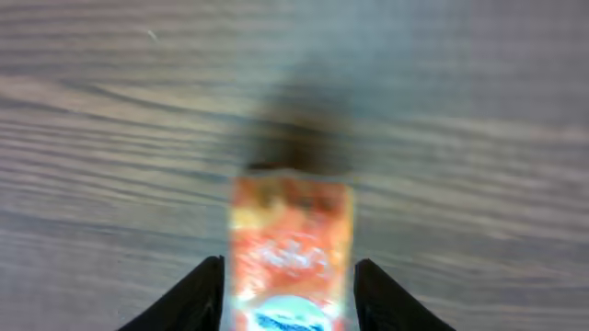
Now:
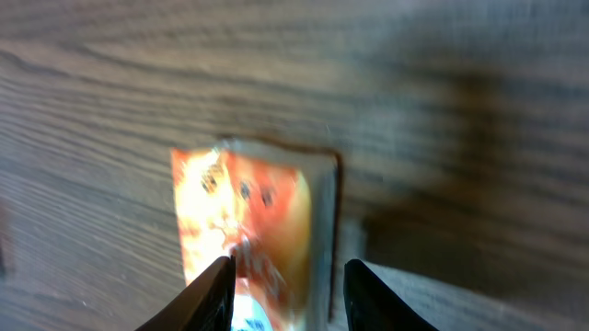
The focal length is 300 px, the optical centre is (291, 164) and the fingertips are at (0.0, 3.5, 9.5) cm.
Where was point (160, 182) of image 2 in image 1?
[181, 209]
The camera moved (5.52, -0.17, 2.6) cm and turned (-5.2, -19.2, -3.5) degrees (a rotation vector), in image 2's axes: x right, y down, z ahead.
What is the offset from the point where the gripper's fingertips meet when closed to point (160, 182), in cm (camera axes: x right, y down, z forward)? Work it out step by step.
Same point in image 1: (181, 209)
Lens distortion: small
With the camera's turn undone = (181, 209) rotated by (5.2, 19.2, 3.5) degrees = (285, 176)
Shift in x = 285 - 160 = 125 px
Pixels from centre = 285 - 291 = -6 px
Depth = (focal length * move right - pixels from centre * move ahead) / shift = (300 * 5.52 - (-6) * 2.6) / 125 = (1656 - (-15.6)) / 125 = 1671.6 / 125 = 13.4 cm
Right of the camera = (x - centre x) * depth / focal length = (160 - 291) * 13.4 / 300 = -5.9 cm
Down from the camera = (y - centre y) * depth / focal length = (182 - 164) * 13.4 / 300 = 0.8 cm
From the fingertips = (right, down, depth) - fingertips = (-5.9, 0.8, 13.4) - (0.0, 3.5, 9.5) = (-5.9, -2.7, 3.9) cm
Between the fingers? no
